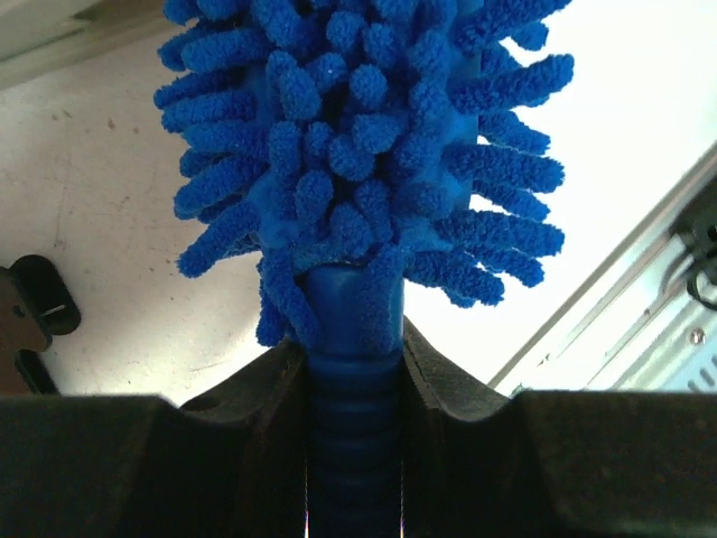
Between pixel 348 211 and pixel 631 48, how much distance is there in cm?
21.6

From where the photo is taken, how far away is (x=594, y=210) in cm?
23.7

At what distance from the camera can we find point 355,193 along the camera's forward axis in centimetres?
9.4

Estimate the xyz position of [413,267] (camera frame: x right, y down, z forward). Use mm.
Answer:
(13, 0, 103)

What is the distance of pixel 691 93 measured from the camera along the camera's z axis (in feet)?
0.77

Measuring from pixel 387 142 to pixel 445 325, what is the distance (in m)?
0.16

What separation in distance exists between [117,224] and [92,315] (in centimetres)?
4.2

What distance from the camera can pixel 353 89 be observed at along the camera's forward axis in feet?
0.29

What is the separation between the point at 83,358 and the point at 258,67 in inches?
6.35

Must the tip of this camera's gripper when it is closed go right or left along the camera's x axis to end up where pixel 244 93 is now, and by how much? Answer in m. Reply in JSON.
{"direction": "left", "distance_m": 0.025}

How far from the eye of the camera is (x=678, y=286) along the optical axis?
26.1 centimetres

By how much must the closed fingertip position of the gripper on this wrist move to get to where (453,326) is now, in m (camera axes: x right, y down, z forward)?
(0.051, 0.013, 0.083)

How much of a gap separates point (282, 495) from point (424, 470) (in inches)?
0.96

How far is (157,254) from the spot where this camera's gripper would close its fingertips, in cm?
10.0

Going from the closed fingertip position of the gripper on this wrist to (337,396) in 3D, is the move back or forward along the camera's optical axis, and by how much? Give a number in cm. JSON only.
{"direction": "back", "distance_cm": 4.7}

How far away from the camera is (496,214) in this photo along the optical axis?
0.10m

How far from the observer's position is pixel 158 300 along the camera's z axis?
0.645 ft

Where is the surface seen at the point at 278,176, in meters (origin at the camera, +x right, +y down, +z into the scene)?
(-0.017, -0.020, 0.095)

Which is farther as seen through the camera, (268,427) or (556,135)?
(556,135)

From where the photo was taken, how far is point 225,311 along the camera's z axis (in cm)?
20.4

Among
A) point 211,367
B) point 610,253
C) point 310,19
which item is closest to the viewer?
point 310,19

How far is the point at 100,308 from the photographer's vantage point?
192 mm

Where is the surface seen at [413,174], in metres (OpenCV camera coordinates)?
(0.011, -0.019, 0.091)

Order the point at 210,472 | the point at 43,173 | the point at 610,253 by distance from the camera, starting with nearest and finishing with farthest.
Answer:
the point at 210,472
the point at 43,173
the point at 610,253

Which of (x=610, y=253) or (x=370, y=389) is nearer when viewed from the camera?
(x=370, y=389)

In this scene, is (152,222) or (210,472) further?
(152,222)

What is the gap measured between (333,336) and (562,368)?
20.1 cm
